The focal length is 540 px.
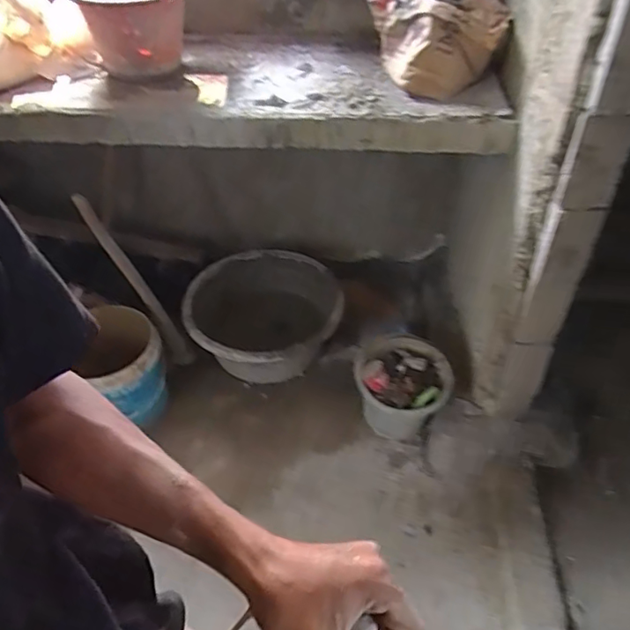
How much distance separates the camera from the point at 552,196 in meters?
1.053

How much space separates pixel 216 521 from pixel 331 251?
200.5 cm

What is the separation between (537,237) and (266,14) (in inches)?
34.42

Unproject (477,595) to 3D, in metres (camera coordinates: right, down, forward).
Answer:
(0.393, 0.679, 1.284)

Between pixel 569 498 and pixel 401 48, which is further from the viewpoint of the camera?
pixel 569 498

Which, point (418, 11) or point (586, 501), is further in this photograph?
point (586, 501)

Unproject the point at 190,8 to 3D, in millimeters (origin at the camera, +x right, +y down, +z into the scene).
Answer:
(-325, -804, 1445)

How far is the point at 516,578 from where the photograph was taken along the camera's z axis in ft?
4.205

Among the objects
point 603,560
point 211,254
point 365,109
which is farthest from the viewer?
point 211,254

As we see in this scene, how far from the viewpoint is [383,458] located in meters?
1.581

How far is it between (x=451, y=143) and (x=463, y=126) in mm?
47

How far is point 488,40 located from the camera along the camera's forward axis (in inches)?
46.11

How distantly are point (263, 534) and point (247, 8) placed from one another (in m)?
1.379

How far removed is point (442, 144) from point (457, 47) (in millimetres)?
201

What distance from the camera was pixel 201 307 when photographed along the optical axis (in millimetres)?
1773

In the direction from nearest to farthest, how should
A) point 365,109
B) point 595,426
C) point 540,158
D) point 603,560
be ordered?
point 540,158, point 365,109, point 603,560, point 595,426

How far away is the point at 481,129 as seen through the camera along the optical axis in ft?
3.771

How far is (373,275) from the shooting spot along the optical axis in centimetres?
204.9

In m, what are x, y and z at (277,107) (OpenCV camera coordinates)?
(-0.082, -0.451, 1.187)

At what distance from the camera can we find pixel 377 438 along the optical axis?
1.620 metres

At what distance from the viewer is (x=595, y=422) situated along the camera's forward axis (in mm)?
1537

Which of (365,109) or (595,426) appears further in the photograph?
(595,426)

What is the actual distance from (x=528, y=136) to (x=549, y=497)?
0.947 metres
